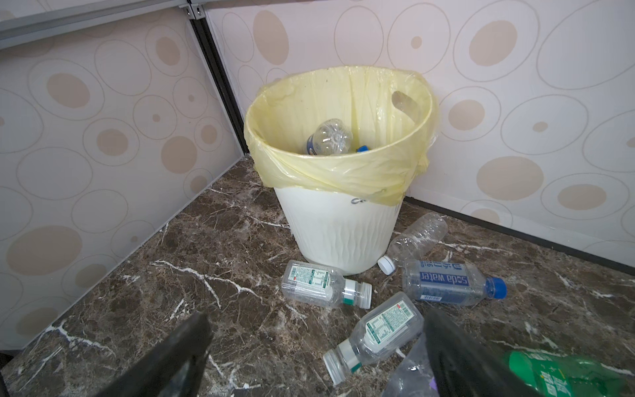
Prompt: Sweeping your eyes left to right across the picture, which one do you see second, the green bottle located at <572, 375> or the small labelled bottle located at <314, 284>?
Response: the green bottle

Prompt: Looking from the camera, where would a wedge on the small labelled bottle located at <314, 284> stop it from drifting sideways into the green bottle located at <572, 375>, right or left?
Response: right

